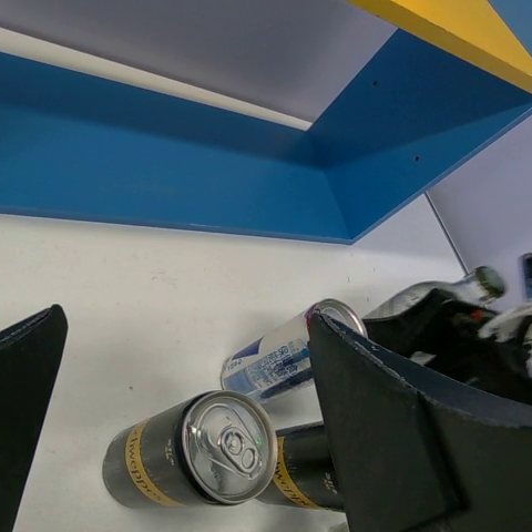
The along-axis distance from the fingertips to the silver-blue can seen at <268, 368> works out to 8 cm.
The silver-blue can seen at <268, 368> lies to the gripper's right.
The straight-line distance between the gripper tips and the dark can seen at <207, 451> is 10 cm.
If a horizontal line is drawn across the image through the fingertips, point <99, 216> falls above it.
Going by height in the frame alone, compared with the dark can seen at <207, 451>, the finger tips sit higher.
